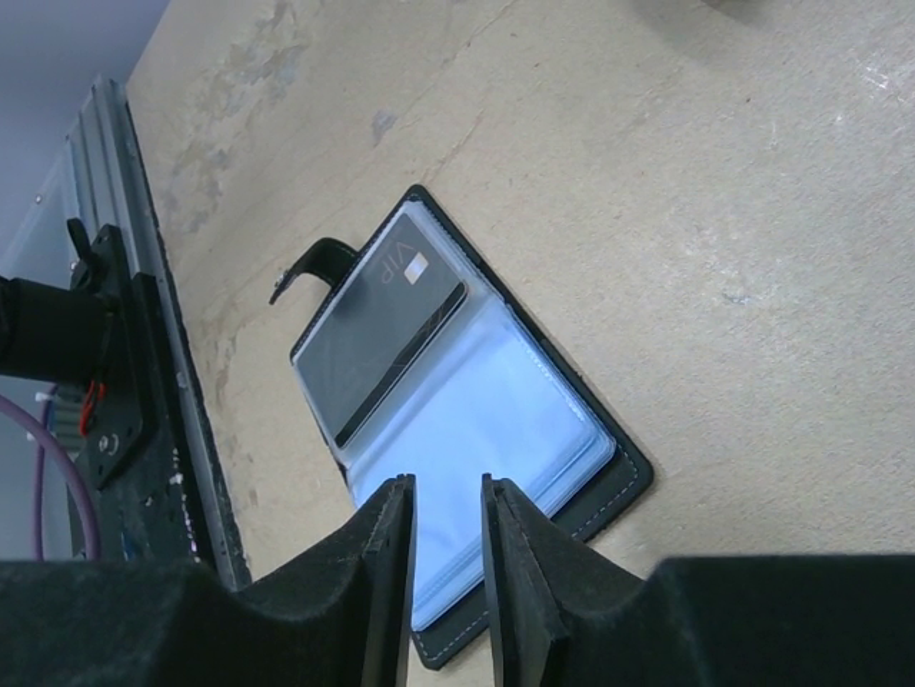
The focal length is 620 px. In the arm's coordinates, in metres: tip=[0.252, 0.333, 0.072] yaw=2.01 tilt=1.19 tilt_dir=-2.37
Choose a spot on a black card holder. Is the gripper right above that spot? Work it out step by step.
Black card holder: at (621, 480)
Going straight down, the gripper lands at: (562, 473)
Error right in the picture ~ 0.017 m
Error up in the picture ~ -0.002 m
Picture right, in the arm's axes = (cos(yaw), sin(yaw)) = (cos(2.01), sin(2.01)) = (-0.425, 0.905)
Picture up, in the arm's axes = (-sin(yaw), cos(yaw)) = (-0.905, -0.425)
Move = error right * picture right + error up * picture up = 0.017 * (-0.425, 0.905) + (-0.002) * (-0.905, -0.425) = (-0.005, 0.016) m
New position = tip + move = (0.252, 0.333) + (-0.005, 0.016) = (0.247, 0.349) m
Distance to move = sqrt((-0.005)**2 + 0.016**2) = 0.017 m
Lined up (within 0.02 m)? 0.017 < 0.02, so yes
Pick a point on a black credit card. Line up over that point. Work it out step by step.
Black credit card: at (402, 296)
Going straight down, the gripper lands at: (562, 473)
Error right in the picture ~ -0.066 m
Error up in the picture ~ 0.071 m
Picture right, in the arm's axes = (cos(yaw), sin(yaw)) = (cos(2.01), sin(2.01)) = (-0.425, 0.905)
Picture up, in the arm's axes = (-sin(yaw), cos(yaw)) = (-0.905, -0.425)
Move = error right * picture right + error up * picture up = -0.066 * (-0.425, 0.905) + 0.071 * (-0.905, -0.425) = (-0.036, -0.090) m
New position = tip + move = (0.252, 0.333) + (-0.036, -0.090) = (0.216, 0.243) m
Distance to move = sqrt((-0.036)**2 + (-0.090)**2) = 0.097 m
Lined up before moving (within 0.02 m)? 0.097 >= 0.02, so no
